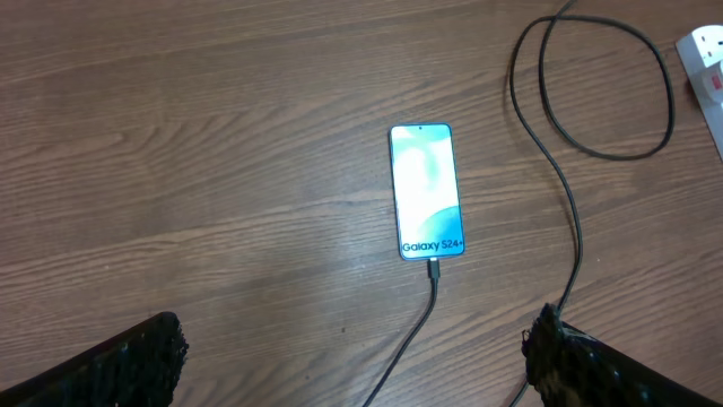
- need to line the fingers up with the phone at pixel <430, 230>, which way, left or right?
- right
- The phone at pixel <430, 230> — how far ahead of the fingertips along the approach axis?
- roughly 294 millimetres
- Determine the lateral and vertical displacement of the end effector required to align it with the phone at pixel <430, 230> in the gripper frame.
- 78 millimetres to the right, 139 millimetres down
